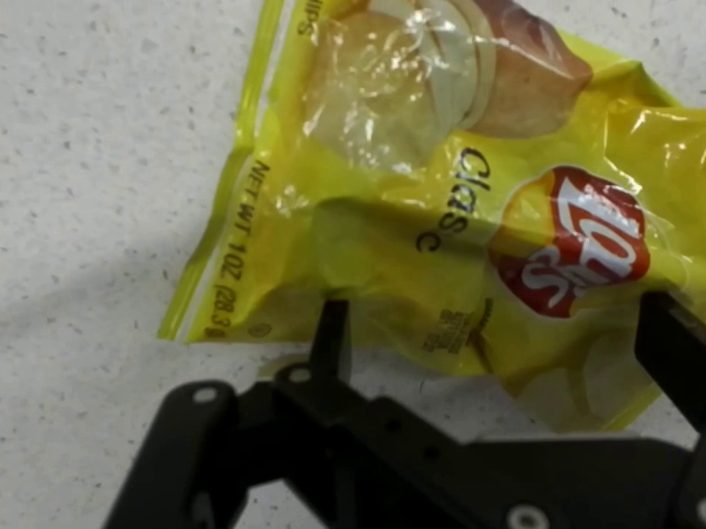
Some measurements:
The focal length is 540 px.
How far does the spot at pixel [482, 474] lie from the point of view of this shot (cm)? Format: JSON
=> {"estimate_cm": 7.7}
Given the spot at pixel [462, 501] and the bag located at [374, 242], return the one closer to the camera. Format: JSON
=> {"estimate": "spot at pixel [462, 501]"}
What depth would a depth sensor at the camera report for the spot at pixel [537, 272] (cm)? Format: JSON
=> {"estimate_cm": 14.0}
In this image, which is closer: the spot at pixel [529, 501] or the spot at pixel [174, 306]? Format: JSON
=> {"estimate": "spot at pixel [529, 501]"}
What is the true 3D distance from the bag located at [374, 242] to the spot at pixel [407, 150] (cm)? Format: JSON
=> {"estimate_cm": 2.5}
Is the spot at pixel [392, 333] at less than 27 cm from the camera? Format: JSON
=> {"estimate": true}
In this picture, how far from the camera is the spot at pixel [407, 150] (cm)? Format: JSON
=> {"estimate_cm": 13.0}
